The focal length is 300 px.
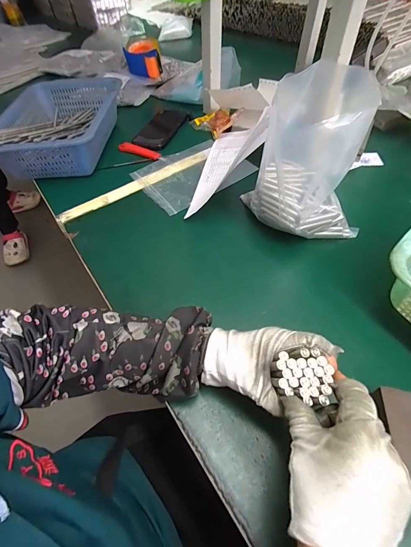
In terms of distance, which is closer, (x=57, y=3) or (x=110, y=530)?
(x=110, y=530)

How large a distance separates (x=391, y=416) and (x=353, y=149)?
0.27 metres

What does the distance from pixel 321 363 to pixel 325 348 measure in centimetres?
1.7

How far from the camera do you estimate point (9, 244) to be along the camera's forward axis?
1463 millimetres

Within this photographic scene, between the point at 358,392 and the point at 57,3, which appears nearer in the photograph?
the point at 358,392

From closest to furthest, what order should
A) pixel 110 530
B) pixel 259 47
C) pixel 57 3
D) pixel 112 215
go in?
pixel 110 530 → pixel 112 215 → pixel 259 47 → pixel 57 3

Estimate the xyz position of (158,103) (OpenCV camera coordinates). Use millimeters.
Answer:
(-134, -474, 807)

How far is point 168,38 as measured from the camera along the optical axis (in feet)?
4.00

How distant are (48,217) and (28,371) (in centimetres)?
171.0

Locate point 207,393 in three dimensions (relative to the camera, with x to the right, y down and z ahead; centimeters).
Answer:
(-0.1, 13.0, 34.1)

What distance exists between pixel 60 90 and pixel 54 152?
0.28 m

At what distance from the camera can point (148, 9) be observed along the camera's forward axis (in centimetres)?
169.6

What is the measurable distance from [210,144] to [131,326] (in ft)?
1.58

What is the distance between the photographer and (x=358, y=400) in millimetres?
236

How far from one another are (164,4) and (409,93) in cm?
166.2

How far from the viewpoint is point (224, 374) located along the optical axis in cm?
29.9

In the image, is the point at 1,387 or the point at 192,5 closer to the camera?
the point at 1,387

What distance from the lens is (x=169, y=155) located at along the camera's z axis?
2.075ft

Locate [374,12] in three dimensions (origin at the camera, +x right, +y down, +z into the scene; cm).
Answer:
(48.3, -76.0, 87.3)

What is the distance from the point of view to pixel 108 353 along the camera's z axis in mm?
300

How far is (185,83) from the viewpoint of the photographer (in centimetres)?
75.0

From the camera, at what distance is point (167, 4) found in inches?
63.71

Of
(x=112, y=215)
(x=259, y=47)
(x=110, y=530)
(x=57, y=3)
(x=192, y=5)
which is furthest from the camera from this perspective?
(x=57, y=3)
